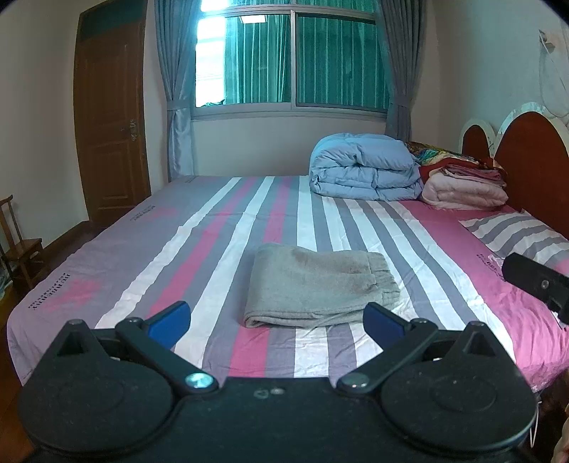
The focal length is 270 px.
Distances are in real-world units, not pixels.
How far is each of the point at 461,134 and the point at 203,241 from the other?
5.951 ft

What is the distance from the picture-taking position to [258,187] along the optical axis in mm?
1314

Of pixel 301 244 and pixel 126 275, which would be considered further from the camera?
pixel 301 244

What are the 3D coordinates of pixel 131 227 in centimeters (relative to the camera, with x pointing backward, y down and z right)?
(-88.4, -6.6, -54.0)

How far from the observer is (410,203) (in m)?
1.105

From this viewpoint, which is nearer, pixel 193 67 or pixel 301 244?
pixel 301 244

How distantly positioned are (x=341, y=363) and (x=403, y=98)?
6.698 feet

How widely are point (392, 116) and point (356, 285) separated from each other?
181.5 centimetres

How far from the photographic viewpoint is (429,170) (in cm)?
105.7

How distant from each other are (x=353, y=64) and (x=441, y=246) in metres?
1.777

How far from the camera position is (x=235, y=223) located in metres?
0.888

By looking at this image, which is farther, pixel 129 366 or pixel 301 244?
pixel 301 244

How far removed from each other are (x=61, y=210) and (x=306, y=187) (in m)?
2.206

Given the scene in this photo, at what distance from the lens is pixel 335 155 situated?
1111 millimetres

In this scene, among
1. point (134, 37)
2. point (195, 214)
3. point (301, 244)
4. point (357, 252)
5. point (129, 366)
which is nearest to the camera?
point (129, 366)

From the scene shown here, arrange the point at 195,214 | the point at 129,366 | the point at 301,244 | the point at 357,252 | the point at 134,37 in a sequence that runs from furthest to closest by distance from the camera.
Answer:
the point at 134,37
the point at 195,214
the point at 301,244
the point at 357,252
the point at 129,366

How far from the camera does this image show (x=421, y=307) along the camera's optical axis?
1.601 feet

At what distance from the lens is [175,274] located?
2.025 ft

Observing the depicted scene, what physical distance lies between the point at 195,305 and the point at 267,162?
1594mm

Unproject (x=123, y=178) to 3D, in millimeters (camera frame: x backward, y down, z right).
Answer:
(-2028, -591, -1360)

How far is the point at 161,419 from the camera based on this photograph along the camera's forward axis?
0.045 m

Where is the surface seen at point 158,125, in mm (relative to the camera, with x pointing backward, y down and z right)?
(-1853, -968, -959)

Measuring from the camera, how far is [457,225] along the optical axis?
880 mm
